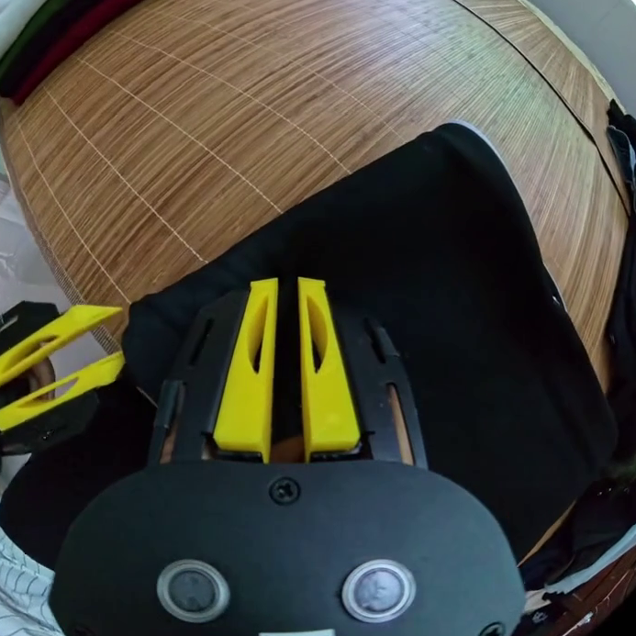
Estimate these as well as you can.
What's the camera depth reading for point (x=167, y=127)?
7.8 inches
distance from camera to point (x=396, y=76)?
9.2 inches
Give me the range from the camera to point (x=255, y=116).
8.3 inches
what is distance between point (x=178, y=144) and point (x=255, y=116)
3.4 inches
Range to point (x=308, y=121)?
8.7 inches
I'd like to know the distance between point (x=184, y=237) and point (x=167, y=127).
5.5 inches
